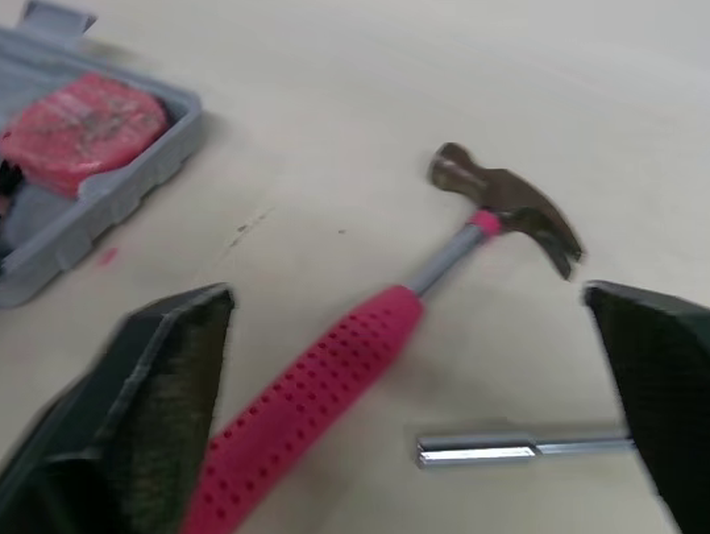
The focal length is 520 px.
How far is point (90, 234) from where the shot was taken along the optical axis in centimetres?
18.0

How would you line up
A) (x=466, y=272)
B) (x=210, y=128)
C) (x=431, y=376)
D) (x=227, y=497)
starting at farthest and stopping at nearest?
(x=210, y=128)
(x=466, y=272)
(x=431, y=376)
(x=227, y=497)

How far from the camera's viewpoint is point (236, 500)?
12.7 centimetres

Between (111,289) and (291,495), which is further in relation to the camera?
(111,289)

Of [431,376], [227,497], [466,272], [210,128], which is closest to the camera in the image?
[227,497]

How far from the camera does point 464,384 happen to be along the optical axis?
0.513 feet

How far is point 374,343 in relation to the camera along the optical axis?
0.505ft

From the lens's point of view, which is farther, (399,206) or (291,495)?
(399,206)

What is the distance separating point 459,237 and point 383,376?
5.9 centimetres

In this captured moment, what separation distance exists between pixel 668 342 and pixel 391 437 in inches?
3.52

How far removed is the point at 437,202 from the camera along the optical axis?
0.678ft

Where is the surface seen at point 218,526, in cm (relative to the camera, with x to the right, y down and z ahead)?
(-3.3, 6.2, 12.1)

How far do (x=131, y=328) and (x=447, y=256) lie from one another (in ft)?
0.418

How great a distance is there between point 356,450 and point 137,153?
0.136 m

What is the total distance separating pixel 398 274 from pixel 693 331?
118 mm

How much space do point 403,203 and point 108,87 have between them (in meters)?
0.134

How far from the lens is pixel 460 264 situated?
188mm

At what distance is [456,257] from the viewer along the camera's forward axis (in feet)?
0.597

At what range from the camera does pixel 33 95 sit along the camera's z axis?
0.720 feet

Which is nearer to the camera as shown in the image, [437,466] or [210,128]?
[437,466]

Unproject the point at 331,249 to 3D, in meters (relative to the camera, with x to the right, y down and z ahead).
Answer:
(-0.009, -0.006, 0.188)

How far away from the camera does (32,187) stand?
0.646ft

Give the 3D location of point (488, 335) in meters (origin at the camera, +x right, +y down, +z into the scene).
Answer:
(0.043, 0.022, 0.168)
